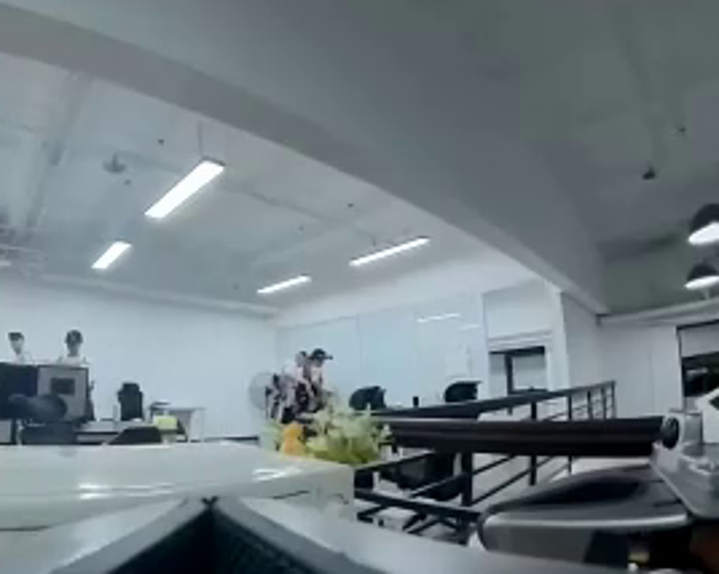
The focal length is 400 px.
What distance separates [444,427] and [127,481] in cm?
95.2

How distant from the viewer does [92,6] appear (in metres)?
0.900

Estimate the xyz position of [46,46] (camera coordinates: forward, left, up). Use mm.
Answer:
(874, 885, 774)

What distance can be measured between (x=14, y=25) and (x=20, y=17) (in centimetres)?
3.7

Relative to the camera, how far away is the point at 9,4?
0.694 metres

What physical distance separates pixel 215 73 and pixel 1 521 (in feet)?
4.642

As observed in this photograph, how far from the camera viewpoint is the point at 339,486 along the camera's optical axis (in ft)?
1.420

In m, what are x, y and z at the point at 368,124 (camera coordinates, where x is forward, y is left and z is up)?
(1.906, -0.070, 0.767)

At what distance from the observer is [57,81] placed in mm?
2368

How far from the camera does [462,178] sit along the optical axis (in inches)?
104.95

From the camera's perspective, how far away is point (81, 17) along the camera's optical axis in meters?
0.868

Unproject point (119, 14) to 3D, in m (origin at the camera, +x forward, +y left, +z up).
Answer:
(0.971, 0.679, 0.885)

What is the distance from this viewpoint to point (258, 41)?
1.440 metres

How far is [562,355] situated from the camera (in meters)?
5.274

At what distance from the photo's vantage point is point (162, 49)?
1075 millimetres

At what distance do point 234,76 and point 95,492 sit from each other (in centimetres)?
141.9
